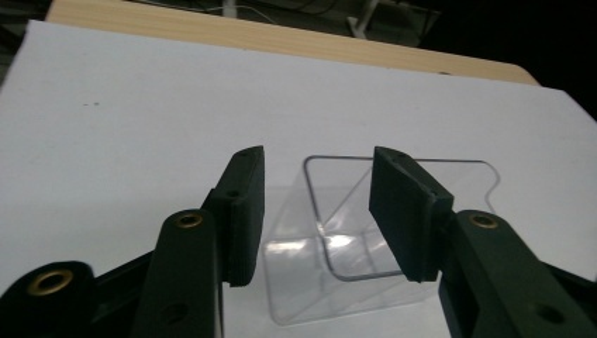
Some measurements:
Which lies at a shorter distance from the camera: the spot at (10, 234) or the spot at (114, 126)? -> The spot at (10, 234).
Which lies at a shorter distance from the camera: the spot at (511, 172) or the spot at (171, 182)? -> The spot at (171, 182).
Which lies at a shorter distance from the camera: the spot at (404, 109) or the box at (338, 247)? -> The box at (338, 247).
